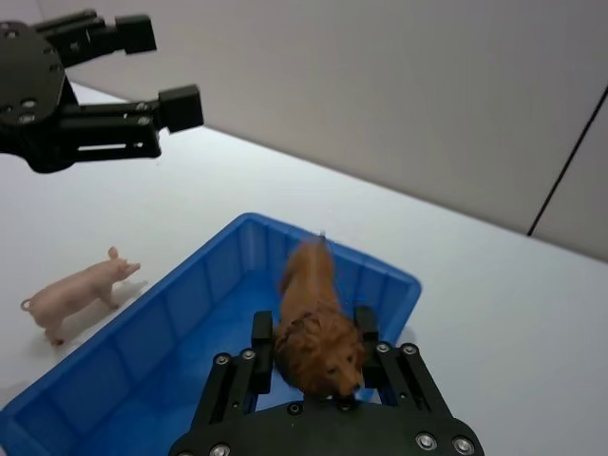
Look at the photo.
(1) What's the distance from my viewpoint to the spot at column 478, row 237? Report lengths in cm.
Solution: 47.2 cm.
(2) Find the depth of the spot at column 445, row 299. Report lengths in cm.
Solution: Somewhere near 38.8 cm.
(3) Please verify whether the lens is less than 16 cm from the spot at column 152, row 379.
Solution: No.
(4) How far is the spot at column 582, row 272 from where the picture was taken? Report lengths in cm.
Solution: Somewhere near 42.7 cm.
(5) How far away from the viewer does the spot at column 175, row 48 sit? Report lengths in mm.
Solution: About 641 mm.
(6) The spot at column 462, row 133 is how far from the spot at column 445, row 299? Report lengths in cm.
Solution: Approximately 21.2 cm.
